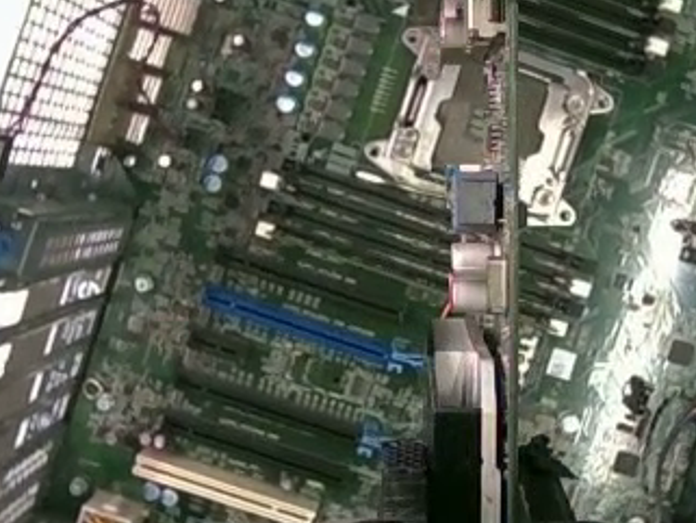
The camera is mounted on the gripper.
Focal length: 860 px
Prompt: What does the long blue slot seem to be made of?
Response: Plastic

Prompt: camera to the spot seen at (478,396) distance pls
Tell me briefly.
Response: Looks like 13.8 cm.

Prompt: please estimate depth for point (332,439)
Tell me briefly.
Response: Roughly 40.5 cm.

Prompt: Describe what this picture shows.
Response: It shows a close view of the inside of a computer, with a green motherboard carrying a CPU socket, memory slots and expansion slots, and another circuit board seen edge-on in front of it.

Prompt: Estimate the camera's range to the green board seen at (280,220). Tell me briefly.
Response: 39.8 cm, roughly.

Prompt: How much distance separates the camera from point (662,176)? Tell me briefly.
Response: About 38.8 cm.

